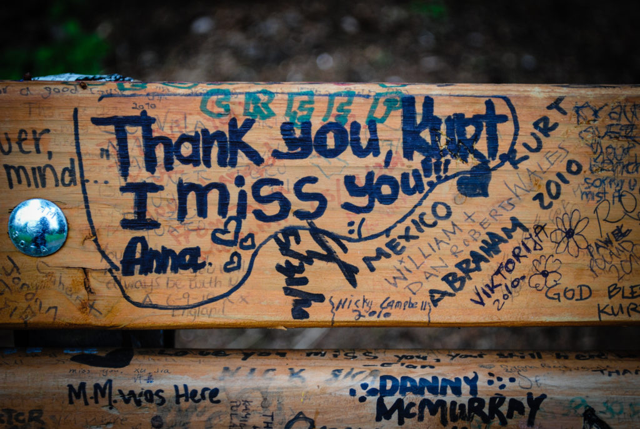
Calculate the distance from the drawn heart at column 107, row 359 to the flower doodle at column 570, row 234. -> ~27.6 centimeters
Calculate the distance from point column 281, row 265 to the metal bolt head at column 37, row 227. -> ~13.7 centimeters
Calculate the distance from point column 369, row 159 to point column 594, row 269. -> ~14.4 centimeters
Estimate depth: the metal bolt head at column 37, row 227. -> ~24.2 centimeters
